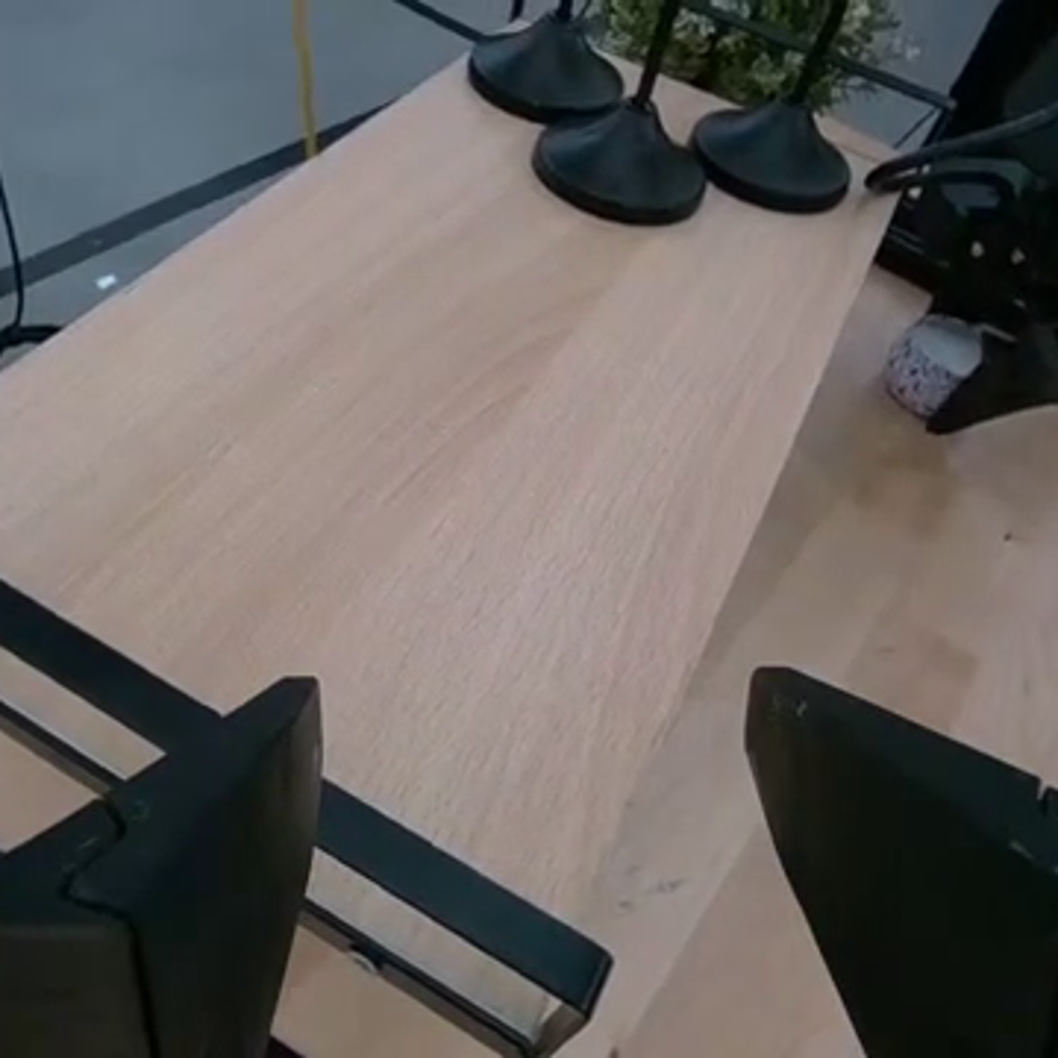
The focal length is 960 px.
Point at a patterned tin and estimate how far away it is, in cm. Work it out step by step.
Location: (933, 365)
Edge pixels: (895, 399), (965, 324)
Span in the image = √((965 − 895)² + (399 − 324)²) = 103 px
Real span ≈ 5.7 cm
Distance from the camera = focal length × real span ÷ span in the image = 960 × 5.7 ÷ 103 = 53.1 cm
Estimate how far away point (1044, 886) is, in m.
0.061
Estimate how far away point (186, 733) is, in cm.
16.2
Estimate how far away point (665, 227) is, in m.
0.357
